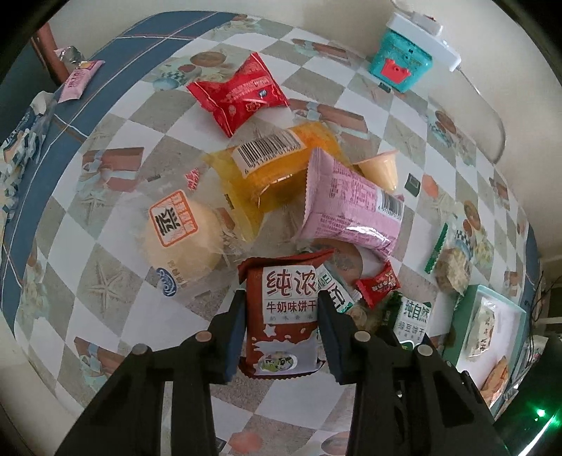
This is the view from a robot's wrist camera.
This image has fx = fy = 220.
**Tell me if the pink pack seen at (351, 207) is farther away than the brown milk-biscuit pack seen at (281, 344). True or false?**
True

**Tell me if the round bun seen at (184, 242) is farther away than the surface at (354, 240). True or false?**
False

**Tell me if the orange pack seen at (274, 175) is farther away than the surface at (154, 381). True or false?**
True

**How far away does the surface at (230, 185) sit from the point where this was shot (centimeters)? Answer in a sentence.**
The surface at (230, 185) sits 14.2 centimeters from the camera.

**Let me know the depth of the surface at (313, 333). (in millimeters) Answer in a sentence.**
The surface at (313, 333) appears at a camera distance of 108 millimeters.

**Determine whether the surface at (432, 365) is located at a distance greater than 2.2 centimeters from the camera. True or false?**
True

